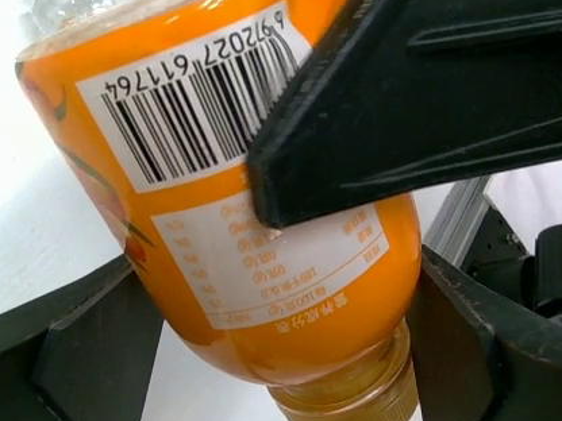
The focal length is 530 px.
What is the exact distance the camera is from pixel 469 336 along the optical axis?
84 mm

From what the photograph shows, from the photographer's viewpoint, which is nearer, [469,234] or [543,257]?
[543,257]

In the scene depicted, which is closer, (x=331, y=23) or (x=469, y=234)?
(x=331, y=23)

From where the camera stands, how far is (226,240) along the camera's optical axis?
91 mm

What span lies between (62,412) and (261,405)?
0.297 metres

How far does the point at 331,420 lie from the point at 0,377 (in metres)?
0.081

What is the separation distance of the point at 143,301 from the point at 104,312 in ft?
0.080

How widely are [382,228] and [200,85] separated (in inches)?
1.76

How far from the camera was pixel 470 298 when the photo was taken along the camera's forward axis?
0.323 feet

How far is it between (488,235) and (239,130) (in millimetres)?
532

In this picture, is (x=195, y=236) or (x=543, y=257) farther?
(x=543, y=257)

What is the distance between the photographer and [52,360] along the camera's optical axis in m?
0.083

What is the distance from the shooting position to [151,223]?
0.092m

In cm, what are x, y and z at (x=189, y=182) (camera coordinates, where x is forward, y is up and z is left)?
(8.6, 0.5, 1.5)

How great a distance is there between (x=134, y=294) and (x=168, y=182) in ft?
0.145

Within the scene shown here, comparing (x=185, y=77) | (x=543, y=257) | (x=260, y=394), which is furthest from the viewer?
(x=543, y=257)

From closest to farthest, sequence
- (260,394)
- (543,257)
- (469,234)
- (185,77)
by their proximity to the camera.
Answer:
(185,77), (260,394), (543,257), (469,234)

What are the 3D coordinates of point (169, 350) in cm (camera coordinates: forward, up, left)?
(33.8, -8.8, 7.0)

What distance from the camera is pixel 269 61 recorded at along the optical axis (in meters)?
0.081

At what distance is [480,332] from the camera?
0.268ft

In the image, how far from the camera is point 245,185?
0.286 feet

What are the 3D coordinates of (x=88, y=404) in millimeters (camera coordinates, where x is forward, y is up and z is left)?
(97, -34, 34)

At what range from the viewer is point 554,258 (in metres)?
0.417
